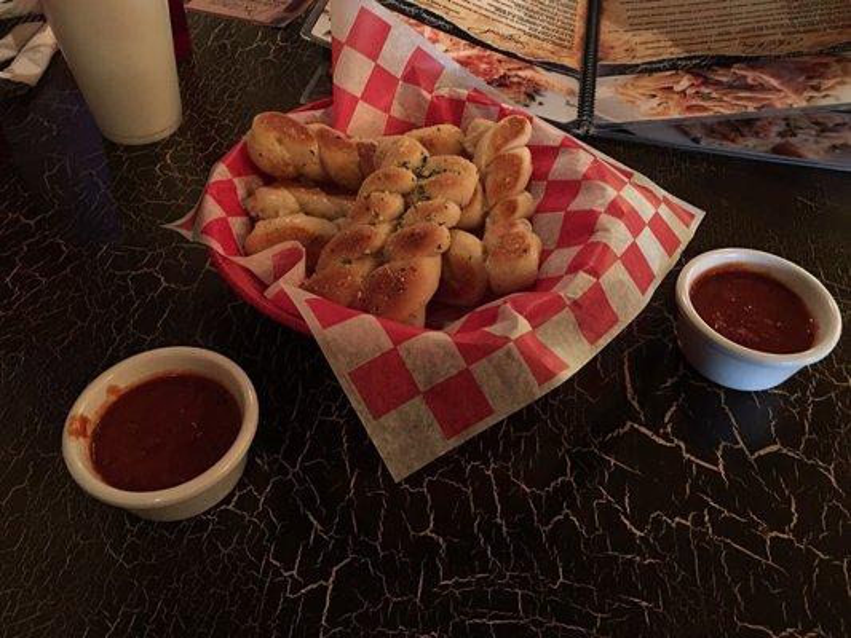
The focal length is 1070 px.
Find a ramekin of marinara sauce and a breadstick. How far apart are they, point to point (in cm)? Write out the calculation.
Ramekin of marinara sauce: pixel (163, 433), depth ≈ 44.5 cm
Breadstick: pixel (396, 232), depth ≈ 50.0 cm
Gap across the image ≈ 12.9 cm
Depth gap = 50.0 - 44.5 = 5.5 cm
Distance = sqrt(gap across the image^2 + depth gap^2) = sqrt(12.9^2 + 5.5^2) = 14.0 cm
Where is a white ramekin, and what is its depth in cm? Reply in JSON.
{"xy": [182, 492], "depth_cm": 41.7}
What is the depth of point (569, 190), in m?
0.525
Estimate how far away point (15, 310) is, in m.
0.542
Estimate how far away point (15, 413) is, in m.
0.491
